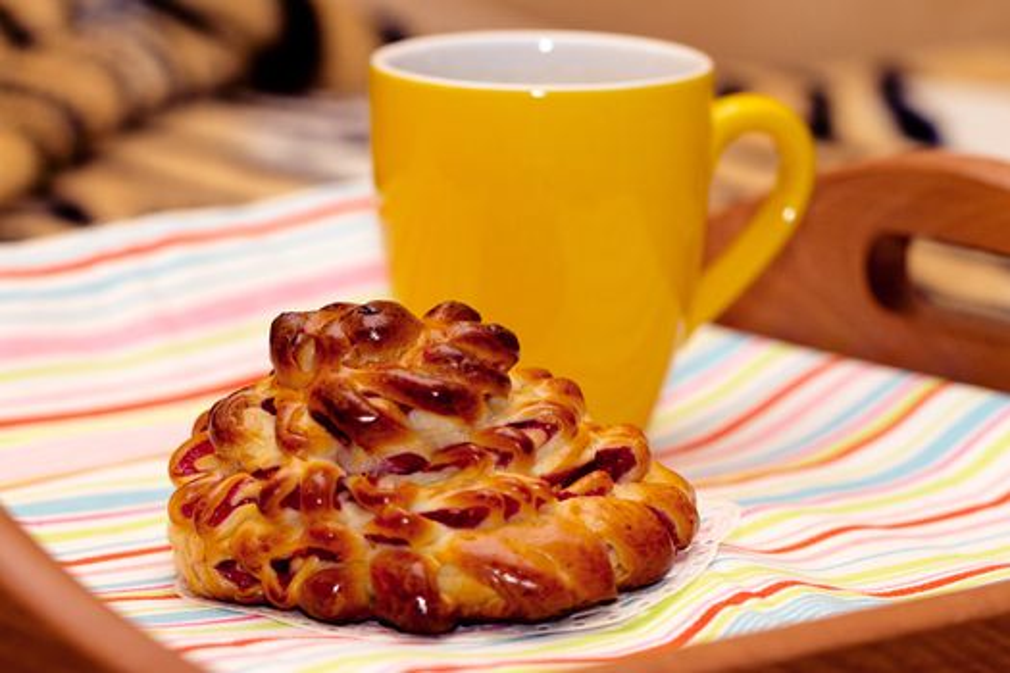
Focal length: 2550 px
the glazed pastry max extent = 11.1 cm
the mug rim end-to-end length = 9.0 cm
true width of the yellow ceramic mug = 10.6 cm
